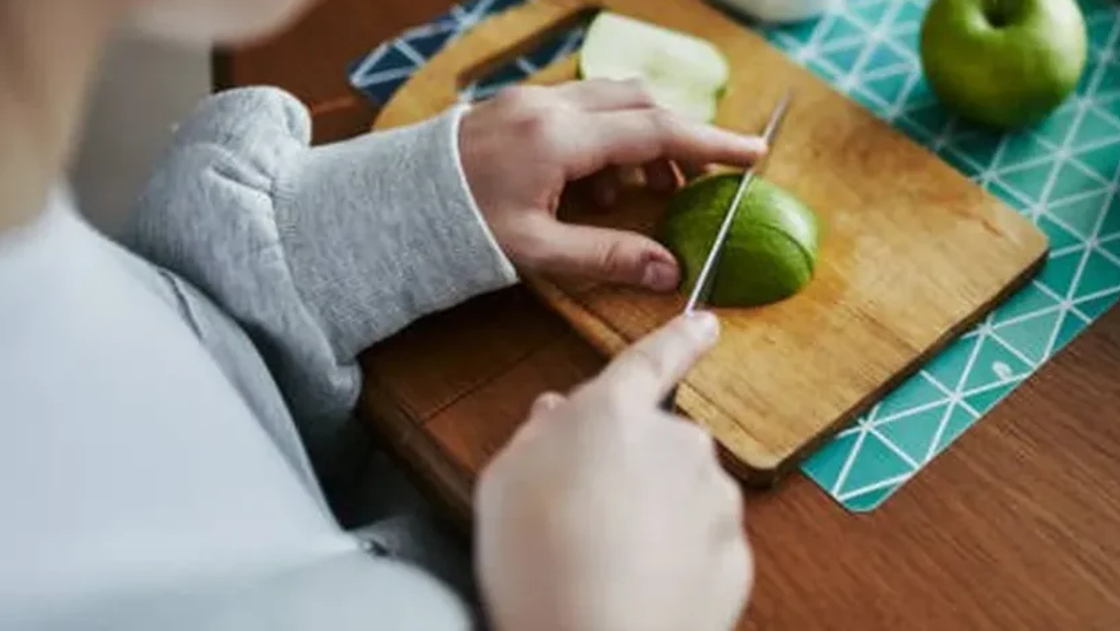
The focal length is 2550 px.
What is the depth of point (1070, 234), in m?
1.134
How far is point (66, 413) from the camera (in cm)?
93.8
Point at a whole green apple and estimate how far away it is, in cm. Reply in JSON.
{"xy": [1003, 45], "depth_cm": 115.8}
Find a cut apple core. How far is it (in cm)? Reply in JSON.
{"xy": [658, 63], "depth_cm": 119.7}
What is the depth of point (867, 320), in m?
1.082
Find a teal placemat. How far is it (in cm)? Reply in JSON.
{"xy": [902, 97], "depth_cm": 121.2}
